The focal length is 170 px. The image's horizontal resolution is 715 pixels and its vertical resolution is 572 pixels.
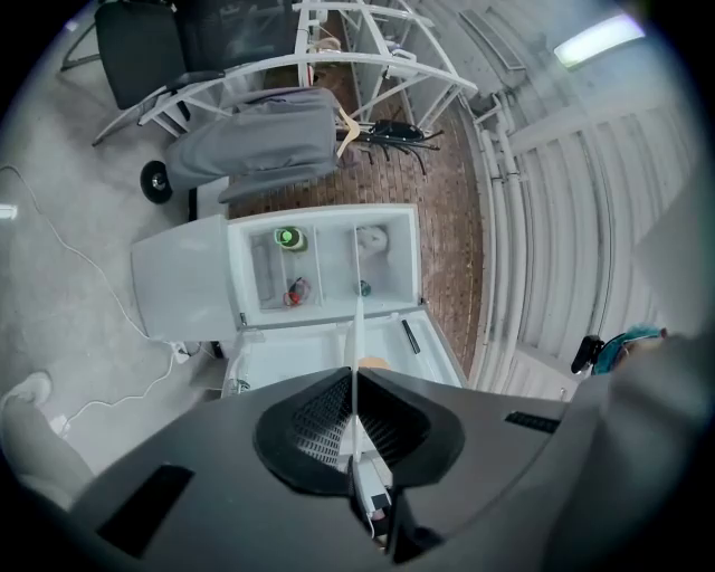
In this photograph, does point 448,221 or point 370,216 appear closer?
point 370,216

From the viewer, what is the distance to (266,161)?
629 mm

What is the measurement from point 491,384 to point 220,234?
2.530 metres

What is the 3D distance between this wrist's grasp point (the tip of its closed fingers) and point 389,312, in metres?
0.576

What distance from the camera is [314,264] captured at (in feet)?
3.512

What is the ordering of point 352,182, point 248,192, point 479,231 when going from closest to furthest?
1. point 248,192
2. point 352,182
3. point 479,231

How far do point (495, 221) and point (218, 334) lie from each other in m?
2.019

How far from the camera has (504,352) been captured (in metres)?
1.249

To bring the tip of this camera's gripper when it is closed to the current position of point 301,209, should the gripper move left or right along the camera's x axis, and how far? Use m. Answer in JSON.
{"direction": "left", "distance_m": 0.223}

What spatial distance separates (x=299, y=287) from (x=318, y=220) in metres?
0.345

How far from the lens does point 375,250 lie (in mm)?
970

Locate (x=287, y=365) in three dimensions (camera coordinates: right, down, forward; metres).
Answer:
(-0.224, 0.267, 0.510)

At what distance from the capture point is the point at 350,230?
1036 mm

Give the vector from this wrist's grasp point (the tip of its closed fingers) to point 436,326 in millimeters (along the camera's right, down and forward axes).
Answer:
(310, 107, 504)

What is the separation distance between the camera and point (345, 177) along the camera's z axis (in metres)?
1.122

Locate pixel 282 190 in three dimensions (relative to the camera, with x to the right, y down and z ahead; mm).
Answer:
(-528, -694, 1074)

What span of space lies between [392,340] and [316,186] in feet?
3.731

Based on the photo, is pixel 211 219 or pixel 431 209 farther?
pixel 431 209

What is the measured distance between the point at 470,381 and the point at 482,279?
1.237 m

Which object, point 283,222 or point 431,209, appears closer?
point 283,222

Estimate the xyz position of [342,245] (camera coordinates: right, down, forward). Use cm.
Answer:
(-8.2, -26.8, 108.6)

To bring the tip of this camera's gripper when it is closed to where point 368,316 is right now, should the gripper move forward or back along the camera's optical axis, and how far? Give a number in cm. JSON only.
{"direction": "forward", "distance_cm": 53.9}

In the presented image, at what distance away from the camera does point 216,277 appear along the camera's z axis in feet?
1.788

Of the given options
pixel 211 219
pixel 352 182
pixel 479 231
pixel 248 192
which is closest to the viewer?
pixel 211 219

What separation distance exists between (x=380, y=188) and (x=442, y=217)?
1.904 feet

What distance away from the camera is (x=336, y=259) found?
1097mm

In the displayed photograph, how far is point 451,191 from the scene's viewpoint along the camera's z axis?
124.8cm
